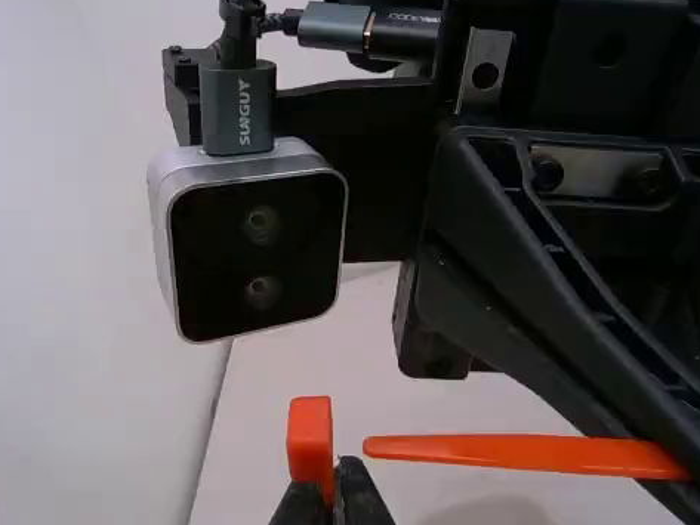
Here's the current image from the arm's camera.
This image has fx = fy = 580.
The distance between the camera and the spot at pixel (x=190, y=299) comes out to 12.9 cm.
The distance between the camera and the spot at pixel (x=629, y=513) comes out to 49.9 cm.
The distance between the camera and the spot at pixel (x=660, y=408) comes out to 8.1 cm.
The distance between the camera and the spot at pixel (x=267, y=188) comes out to 12.4 cm.
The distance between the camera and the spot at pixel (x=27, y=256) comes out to 55.9 cm.
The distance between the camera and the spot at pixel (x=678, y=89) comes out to 12.4 cm.
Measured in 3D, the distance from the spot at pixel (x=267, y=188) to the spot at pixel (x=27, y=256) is 53.0 cm.
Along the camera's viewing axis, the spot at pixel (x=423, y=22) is 15.7 cm out.
